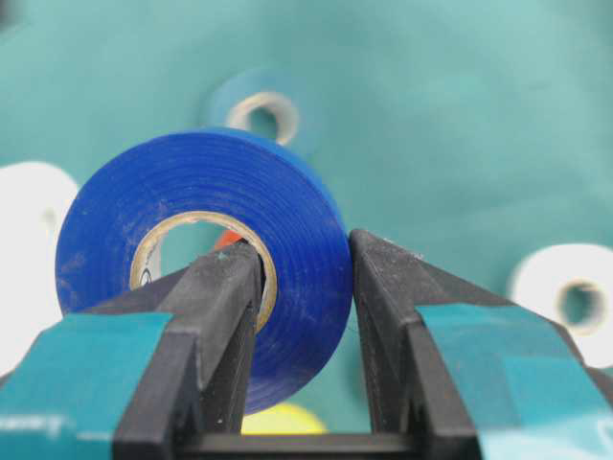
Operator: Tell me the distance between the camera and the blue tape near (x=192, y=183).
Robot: It's roughly 5.5 in from the lens.
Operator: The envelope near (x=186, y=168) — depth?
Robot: I can't find the envelope in this picture.
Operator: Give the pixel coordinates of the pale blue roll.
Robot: (x=263, y=109)
